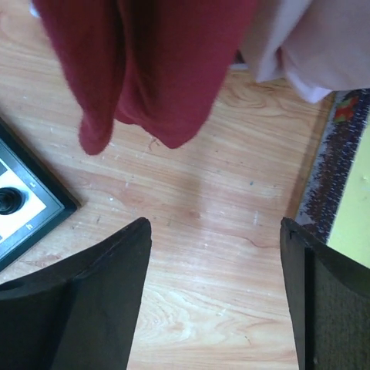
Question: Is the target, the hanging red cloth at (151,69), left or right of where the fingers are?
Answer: left

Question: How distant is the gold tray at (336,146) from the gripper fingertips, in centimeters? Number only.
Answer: 14.6

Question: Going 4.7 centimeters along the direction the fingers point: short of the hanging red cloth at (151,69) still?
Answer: no

